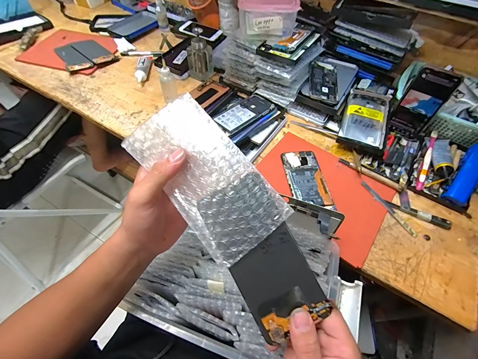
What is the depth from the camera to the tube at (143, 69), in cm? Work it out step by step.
Edges: (145, 56), (139, 83)
Real size across the view ≈ 7.7 cm
Size in the image = √((145 - 139)² + (83 - 56)²) = 28 px
Focal length ≈ 240 px
Distance = focal length × real size / size in the image = 240 × 7.7 / 28 = 66.0 cm
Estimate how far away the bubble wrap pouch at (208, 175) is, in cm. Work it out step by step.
Edges: (153, 115), (259, 243)
Real size across the view ≈ 16.8 cm
Size in the image = √((259 - 153)² + (243 - 115)²) = 166 px
Distance = focal length × real size / size in the image = 240 × 16.8 / 166 = 24.3 cm
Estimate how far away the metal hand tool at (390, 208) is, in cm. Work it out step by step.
Edges: (361, 181), (416, 236)
Real size across the view ≈ 14.8 cm
Size in the image = √((416 - 361)² + (236 - 181)²) = 78 px
Distance = focal length × real size / size in the image = 240 × 14.8 / 78 = 45.5 cm
